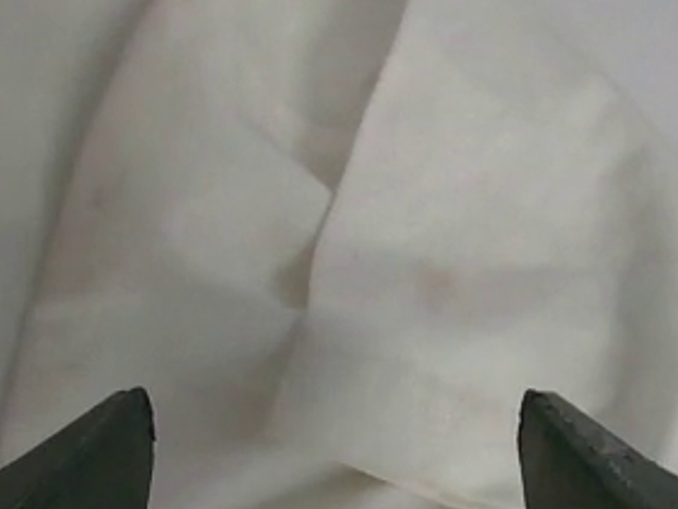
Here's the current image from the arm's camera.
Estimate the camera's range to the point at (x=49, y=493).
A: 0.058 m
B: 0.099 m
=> B
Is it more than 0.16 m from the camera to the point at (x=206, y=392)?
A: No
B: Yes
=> B
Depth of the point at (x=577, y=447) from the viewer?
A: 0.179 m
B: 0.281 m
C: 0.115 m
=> C
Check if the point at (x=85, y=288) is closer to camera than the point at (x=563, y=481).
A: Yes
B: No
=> B
